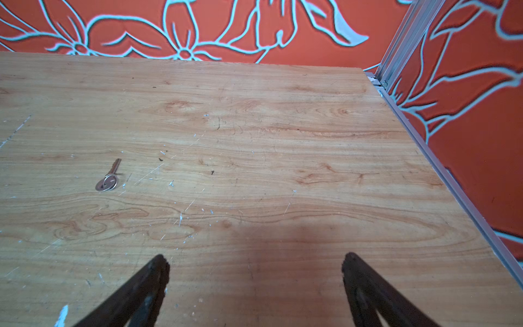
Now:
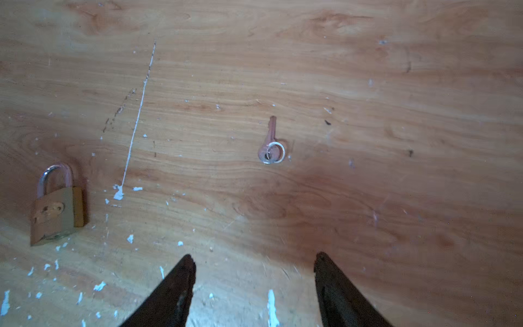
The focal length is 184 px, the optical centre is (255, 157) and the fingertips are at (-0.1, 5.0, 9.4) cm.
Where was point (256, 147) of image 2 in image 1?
[96, 181]
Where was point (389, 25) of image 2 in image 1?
[211, 107]
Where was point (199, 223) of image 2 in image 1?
[6, 256]
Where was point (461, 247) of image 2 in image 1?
[236, 226]
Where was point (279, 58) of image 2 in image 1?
[136, 123]
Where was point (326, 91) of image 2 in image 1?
[164, 141]
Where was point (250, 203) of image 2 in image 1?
[74, 227]
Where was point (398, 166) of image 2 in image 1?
[203, 181]
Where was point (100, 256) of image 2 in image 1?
out of view
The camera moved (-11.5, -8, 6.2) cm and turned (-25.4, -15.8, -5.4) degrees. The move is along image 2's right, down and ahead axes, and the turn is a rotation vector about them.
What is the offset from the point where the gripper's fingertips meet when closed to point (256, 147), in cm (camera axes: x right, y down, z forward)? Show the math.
Same point in image 1: (96, 181)
Lens distortion: small
Without the rotation = (96, 181) rotated by (25.4, 15.8, 5.4) degrees = (166, 88)
Parallax in x = 166 − 256 = -90 px
Pixels from centre = 166 − 255 = -89 px
Depth = (focal length × move right − pixels from centre × move ahead) / parallax = (184 × (-11.5) − (-89) × 6.2) / (-90) = (-2116 − (-551.8)) / (-90) = -1564.2 / (-90) = 17.4 cm
Right of the camera = (x − centre x) × depth / focal length = (256 − 255) × 17.4 / 184 = 0.1 cm
Down from the camera = (y − centre y) × depth / focal length = (147 − 157) × 17.4 / 184 = -0.9 cm
Offset = (right, down, depth) − fingertips = (0.1, -0.9, 17.4) − (-0.1, 5.0, 9.4) = (0.2, -5.9, 8.0) cm
If I closed now, would that point be between the fingertips? no
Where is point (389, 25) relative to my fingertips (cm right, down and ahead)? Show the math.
Same point in image 1: (211, 107)
Lens distortion: small
Without the rotation = (211, 107) rotated by (25.4, 15.8, 5.4) degrees = (269, 0)
Parallax in x = 269 − 389 = -120 px
Pixels from centre = 269 − 255 = 14 px
Depth = (focal length × move right − pixels from centre × move ahead) / parallax = (184 × (-11.5) − 14 × 6.2) / (-120) = (-2116 − 86.8) / (-120) = -2202.8 / (-120) = 18.4 cm
Right of the camera ≈ 13.5 cm
Down from the camera ≈ -12.4 cm
Offset = (right, down, depth) − fingertips = (13.5, -12.4, 18.4) − (-0.1, 5.0, 9.4) = (13.6, -17.4, 9.0) cm
If I closed now, would that point be between the fingertips? no
